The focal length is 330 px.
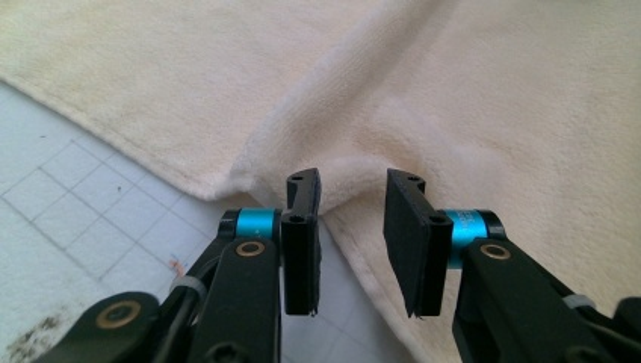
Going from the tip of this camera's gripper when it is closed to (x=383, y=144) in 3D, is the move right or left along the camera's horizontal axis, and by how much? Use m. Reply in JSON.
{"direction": "right", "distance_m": 0.023}

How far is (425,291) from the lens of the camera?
7.8cm

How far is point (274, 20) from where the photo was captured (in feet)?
0.77

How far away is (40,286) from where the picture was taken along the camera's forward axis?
5.35 inches

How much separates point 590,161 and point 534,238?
0.215ft

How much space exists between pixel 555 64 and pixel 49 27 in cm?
34.3

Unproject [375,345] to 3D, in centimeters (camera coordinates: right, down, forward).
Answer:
(2.2, 6.5, 12.9)

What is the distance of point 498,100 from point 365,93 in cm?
8.4

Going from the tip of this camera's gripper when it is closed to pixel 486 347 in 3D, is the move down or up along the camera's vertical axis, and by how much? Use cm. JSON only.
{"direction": "down", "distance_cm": 2.7}

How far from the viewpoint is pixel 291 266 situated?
0.08 m

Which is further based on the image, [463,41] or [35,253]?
[463,41]

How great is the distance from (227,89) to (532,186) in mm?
178

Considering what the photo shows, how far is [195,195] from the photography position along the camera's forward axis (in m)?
0.16

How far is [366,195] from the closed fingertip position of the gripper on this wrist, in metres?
0.05

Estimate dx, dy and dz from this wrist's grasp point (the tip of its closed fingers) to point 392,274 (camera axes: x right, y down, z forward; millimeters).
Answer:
(22, 33, 29)

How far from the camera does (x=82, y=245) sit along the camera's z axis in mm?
145

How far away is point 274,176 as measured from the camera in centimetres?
15.1

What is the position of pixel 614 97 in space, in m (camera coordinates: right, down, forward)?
(0.183, -0.053, 0.203)

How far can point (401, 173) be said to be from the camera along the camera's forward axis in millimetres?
113

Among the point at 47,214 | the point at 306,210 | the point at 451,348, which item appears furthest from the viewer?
the point at 47,214

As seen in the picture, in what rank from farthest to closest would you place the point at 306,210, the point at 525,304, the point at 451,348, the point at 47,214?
the point at 47,214 → the point at 451,348 → the point at 306,210 → the point at 525,304

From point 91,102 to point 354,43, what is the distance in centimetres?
15.6

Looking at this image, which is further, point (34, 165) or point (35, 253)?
point (34, 165)

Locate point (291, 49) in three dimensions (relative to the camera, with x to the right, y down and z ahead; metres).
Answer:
(-0.020, -0.088, 0.219)

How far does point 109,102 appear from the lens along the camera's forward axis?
0.619ft

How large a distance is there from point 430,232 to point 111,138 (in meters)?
0.17

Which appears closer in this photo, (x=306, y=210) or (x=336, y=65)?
(x=306, y=210)
